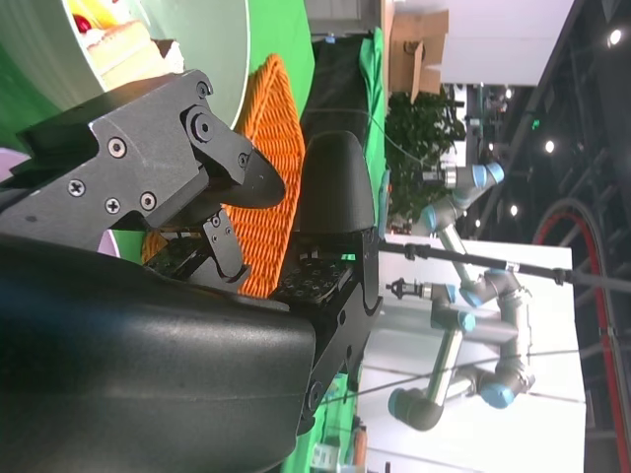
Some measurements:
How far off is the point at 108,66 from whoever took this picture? The camera is 22.5cm from the point at 108,66.
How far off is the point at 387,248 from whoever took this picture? The camera is 91.6cm from the point at 387,248.
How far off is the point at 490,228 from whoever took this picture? The camera is 547.0cm from the point at 490,228.
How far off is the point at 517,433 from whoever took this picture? The camera is 172.4cm from the point at 517,433.
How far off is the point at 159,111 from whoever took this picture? The camera is 10.2cm from the point at 159,111.
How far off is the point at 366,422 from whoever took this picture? The camera is 185.6cm from the point at 366,422.
